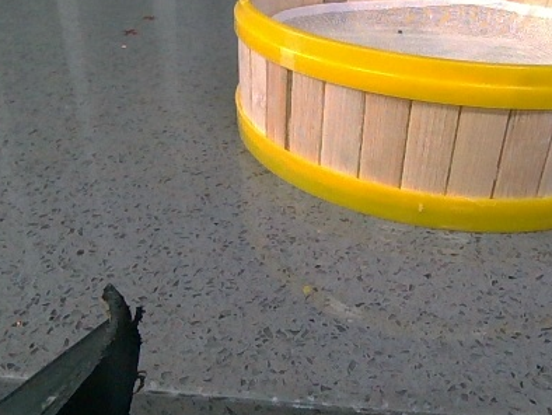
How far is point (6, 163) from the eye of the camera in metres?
0.27

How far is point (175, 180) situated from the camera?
10.08 inches

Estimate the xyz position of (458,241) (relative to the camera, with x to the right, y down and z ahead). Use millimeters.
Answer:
(72, 14, 216)

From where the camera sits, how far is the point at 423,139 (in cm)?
20.6

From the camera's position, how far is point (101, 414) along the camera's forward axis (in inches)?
3.39

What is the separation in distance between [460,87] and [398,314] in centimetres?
8.1

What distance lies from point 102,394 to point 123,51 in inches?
14.86

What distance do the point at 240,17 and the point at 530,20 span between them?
208mm

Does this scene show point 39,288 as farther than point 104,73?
No

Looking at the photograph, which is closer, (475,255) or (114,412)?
(114,412)

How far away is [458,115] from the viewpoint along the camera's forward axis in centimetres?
19.7

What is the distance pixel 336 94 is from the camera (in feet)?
0.70

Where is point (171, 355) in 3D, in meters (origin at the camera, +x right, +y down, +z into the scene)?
(-0.031, 0.044, 0.167)

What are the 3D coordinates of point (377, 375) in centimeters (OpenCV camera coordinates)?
(2.9, 4.8, 16.0)

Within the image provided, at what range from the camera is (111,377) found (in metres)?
0.09

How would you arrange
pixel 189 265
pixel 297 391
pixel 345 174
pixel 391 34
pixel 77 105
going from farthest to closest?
pixel 391 34 > pixel 77 105 > pixel 345 174 > pixel 189 265 > pixel 297 391

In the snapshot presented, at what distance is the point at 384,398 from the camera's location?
6.00 inches

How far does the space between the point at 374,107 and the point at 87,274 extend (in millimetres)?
119

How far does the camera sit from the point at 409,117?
0.667ft

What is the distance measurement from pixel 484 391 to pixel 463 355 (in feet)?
0.05

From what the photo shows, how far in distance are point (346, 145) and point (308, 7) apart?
0.17m

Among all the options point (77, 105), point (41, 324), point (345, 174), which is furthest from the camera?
point (77, 105)

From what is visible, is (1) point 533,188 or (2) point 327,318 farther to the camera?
(1) point 533,188
